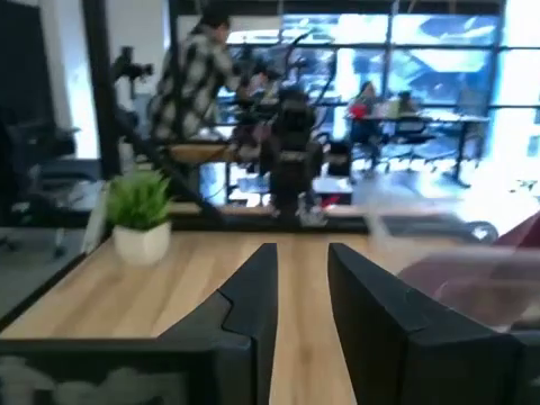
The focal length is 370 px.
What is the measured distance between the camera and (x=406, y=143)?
4.158 m

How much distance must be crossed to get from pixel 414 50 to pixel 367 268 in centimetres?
468.0

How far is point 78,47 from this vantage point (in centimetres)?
332.2

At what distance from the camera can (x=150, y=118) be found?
2.115 meters

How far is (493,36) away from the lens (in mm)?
4014

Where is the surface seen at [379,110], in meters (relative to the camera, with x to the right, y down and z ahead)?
(1.220, -1.019, 4.039)

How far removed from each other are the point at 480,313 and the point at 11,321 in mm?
582

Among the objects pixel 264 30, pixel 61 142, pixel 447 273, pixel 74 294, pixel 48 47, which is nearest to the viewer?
pixel 447 273

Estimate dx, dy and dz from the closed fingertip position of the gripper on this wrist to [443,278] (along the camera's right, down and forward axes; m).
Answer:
(0.166, 0.059, 0.261)

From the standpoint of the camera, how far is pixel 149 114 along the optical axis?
2.115 m

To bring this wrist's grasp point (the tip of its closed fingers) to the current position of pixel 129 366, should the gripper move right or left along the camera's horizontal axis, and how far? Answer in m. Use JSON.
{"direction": "left", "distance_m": 0.026}

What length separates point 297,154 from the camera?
1.909ft

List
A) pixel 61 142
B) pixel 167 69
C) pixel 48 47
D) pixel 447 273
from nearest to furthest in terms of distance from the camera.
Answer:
pixel 447 273 < pixel 61 142 < pixel 167 69 < pixel 48 47

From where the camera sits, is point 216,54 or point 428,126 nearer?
point 216,54

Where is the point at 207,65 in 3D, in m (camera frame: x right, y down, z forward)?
(-0.360, -0.789, 2.113)

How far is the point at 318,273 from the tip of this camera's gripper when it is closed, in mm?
508

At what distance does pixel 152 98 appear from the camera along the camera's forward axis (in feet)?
6.835

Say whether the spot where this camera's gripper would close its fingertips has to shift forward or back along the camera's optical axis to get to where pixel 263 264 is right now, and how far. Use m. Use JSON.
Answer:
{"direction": "back", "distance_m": 0.020}

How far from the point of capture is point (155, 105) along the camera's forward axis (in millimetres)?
2101

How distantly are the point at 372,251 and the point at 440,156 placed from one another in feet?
13.027

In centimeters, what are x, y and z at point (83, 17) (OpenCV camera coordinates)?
(-33.2, -33.0, 65.2)

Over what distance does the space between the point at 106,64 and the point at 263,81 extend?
1.385 meters

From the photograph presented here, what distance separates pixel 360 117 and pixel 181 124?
255.4 cm

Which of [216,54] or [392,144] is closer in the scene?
[216,54]

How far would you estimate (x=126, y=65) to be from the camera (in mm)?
1836

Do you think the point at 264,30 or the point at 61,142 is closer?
the point at 61,142

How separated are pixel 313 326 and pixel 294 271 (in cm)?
14.6
